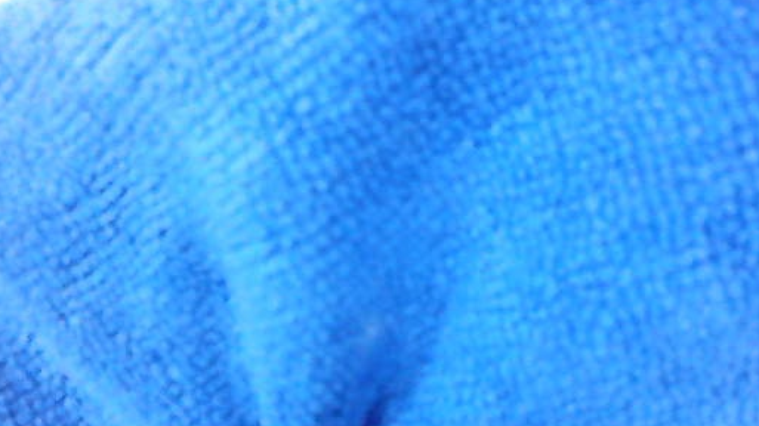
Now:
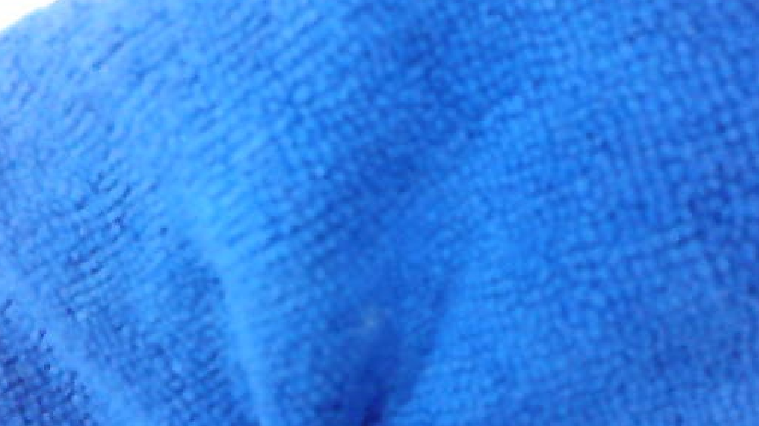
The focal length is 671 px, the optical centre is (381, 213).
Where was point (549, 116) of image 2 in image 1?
moved
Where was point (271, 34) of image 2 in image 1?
moved
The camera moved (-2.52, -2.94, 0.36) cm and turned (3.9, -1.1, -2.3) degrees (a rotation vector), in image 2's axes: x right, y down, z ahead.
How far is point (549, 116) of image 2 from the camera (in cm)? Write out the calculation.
In image 1: it moved, so can't triangulate
Estimated depth ≈ 7.9 cm
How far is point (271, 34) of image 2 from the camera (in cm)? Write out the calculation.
In image 1: it moved, so can't triangulate
Estimated depth ≈ 8.0 cm
